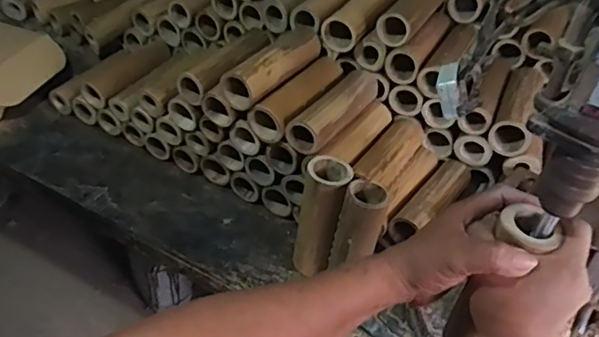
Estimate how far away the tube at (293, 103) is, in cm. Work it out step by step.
Endpoints: (255, 135), (332, 59)
True span ~ 15.9 cm
Span in the image = sqrt((332 - 255)**2 + (135 - 59)**2) = 108 px
Focal length ~ 530 px
Depth = focal length * true span / span in the image = 530 * 15.9 / 108 = 78.0 cm
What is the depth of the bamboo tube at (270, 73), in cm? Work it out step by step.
Endpoints: (226, 98), (317, 35)
True span ~ 16.1 cm
Span in the image = sqrt((317 - 226)**2 + (98 - 35)**2) = 111 px
Depth = focal length * true span / span in the image = 530 * 16.1 / 111 = 76.9 cm
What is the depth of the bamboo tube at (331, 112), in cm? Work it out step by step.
Endpoints: (290, 146), (375, 77)
True span ~ 15.7 cm
Span in the image = sqrt((375 - 290)**2 + (146 - 77)**2) = 109 px
Depth = focal length * true span / span in the image = 530 * 15.7 / 109 = 76.3 cm
